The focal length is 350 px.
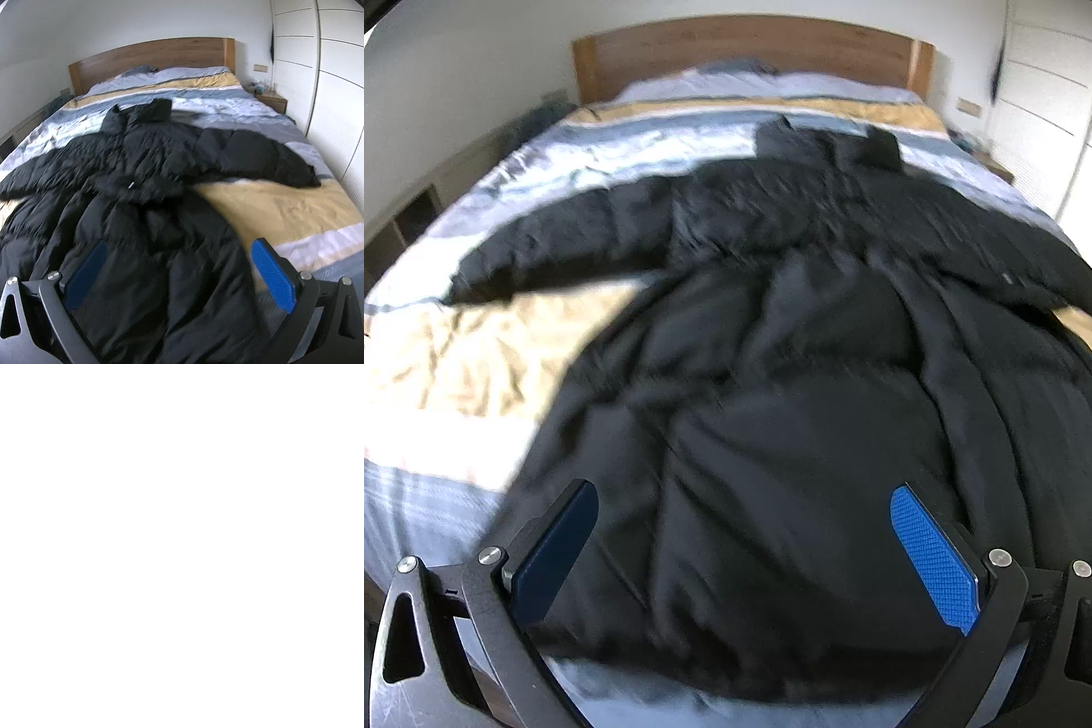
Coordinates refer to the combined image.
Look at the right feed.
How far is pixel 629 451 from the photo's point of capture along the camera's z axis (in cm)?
17.3

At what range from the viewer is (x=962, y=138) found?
128.4 cm

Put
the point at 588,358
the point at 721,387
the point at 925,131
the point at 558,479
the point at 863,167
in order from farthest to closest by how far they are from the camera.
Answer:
1. the point at 925,131
2. the point at 863,167
3. the point at 588,358
4. the point at 721,387
5. the point at 558,479

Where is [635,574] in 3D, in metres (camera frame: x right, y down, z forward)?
(-0.040, 0.088, 0.122)

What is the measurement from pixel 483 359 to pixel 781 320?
32.3 centimetres

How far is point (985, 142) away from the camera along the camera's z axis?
132.0cm

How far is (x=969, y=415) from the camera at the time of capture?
16.4cm

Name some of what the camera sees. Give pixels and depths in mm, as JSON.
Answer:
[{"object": "striped bed", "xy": [456, 358], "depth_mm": 319}]

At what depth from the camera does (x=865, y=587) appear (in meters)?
0.111

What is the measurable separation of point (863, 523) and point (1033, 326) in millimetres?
300

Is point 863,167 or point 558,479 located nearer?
point 558,479

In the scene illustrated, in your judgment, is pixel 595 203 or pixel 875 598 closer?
pixel 875 598

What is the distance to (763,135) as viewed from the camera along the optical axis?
57.8 cm

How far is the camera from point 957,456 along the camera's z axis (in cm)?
15.3

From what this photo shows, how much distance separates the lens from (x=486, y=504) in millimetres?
201

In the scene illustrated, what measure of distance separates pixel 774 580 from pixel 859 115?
5.281 feet

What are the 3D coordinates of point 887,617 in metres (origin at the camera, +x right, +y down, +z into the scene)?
(0.063, 0.101, 0.100)

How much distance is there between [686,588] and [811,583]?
50 millimetres
